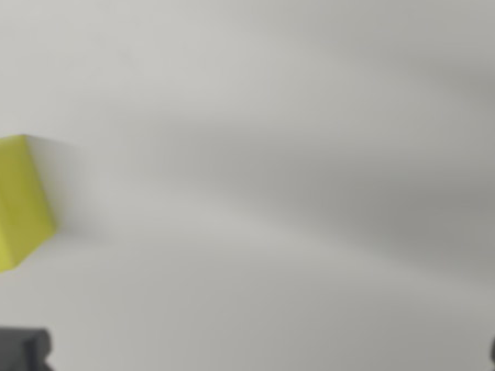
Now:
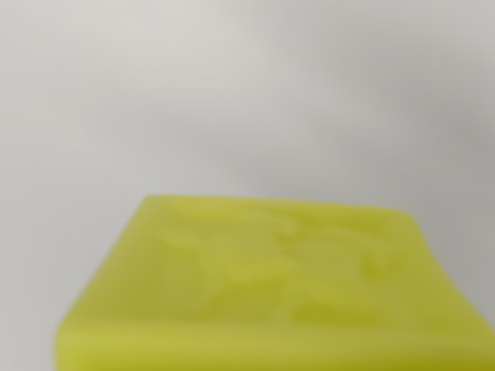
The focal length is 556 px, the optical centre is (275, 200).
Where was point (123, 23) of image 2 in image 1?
out of view
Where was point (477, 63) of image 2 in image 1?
[163, 51]
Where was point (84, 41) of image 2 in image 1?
out of view
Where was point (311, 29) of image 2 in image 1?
out of view
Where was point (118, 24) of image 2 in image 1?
out of view
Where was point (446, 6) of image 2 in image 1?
[102, 0]
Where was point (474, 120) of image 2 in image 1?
[186, 113]
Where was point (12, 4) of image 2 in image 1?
out of view
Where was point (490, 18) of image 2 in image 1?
out of view
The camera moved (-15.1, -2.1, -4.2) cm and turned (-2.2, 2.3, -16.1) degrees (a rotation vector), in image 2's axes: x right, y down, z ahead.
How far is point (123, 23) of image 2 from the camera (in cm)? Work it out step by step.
In image 1: out of view, so can't triangulate
Depth ≈ 30.5 cm
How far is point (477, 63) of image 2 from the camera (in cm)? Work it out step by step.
In image 1: (163, 51)
Lens distortion: small
Without the rotation = (163, 51) rotated by (2.2, -2.3, 16.1) degrees = (188, -2)
Parallax in x = 188 - 477 = -289 px
Pixels from centre = 188 - 275 = -87 px
Depth = (focal length · move right - pixels from centre · move ahead) / parallax = (556 · (-15.1) - (-87) · (-4.2)) / (-289) = (-8395.6 - 365.4) / (-289) = -8761 / (-289) = 30.3 cm
